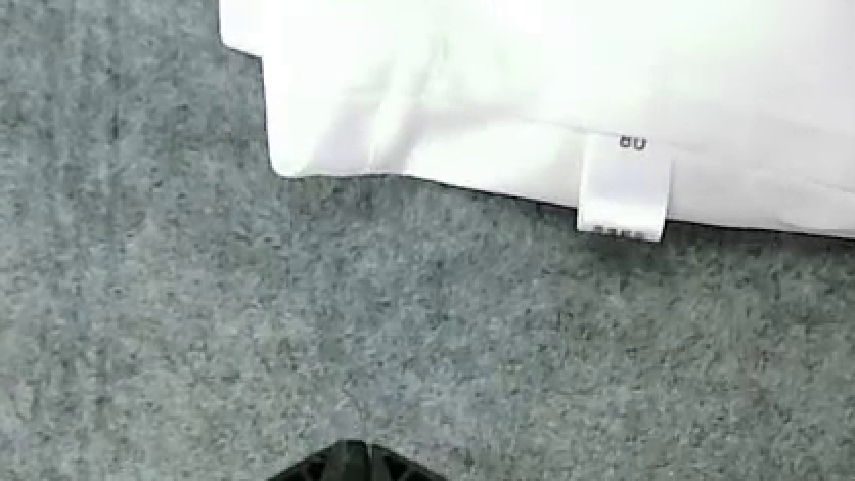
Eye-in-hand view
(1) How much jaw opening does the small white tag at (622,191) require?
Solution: Best guess: 16 millimeters.
